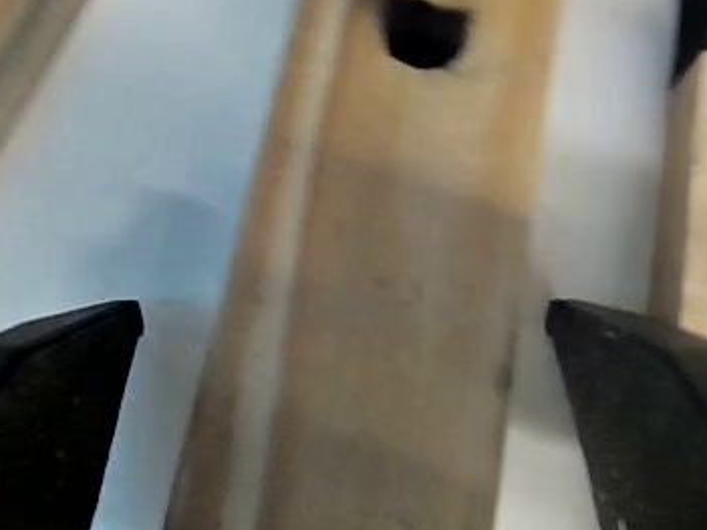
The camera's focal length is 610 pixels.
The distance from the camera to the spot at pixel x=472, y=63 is 10.0 centimeters.
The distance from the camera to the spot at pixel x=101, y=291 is 11.1 centimeters.
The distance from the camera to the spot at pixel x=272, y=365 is 8.8 centimeters.
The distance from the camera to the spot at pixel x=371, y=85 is 10.0 centimeters.
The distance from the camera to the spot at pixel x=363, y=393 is 8.8 centimeters.
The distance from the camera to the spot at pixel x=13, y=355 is 7.0 centimeters.
